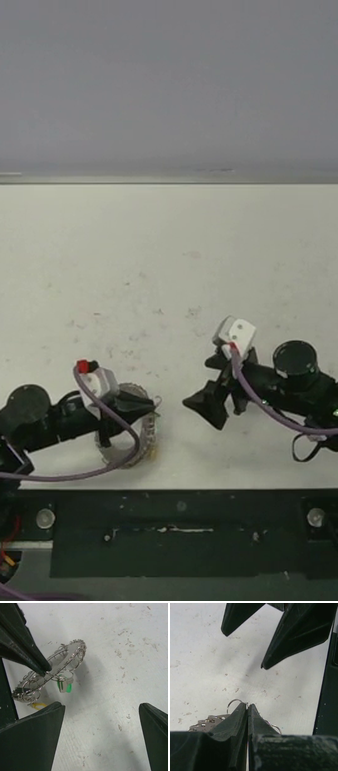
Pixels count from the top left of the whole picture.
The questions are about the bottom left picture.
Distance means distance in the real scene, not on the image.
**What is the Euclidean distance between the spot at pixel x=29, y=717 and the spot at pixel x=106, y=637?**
They're about 26.6 centimeters apart.

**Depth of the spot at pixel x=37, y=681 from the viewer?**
The depth is 19.4 centimeters.

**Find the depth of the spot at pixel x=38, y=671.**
It's roughly 17.5 centimeters from the lens.

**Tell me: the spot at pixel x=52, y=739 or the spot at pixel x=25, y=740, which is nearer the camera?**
The spot at pixel x=25, y=740 is in front.

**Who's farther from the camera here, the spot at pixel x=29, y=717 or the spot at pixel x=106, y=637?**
That would be the spot at pixel x=106, y=637.

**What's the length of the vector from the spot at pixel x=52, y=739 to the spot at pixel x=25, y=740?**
4.3 centimeters

